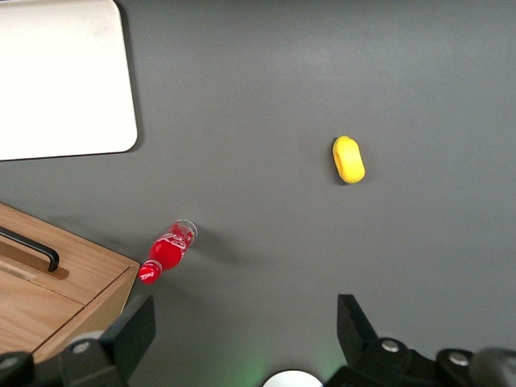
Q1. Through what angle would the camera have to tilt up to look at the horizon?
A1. 79°

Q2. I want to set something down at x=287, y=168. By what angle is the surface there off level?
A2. 0°

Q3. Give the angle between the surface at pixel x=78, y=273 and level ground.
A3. 87°

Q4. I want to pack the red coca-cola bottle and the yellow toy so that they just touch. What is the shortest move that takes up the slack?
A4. 28.4 centimetres

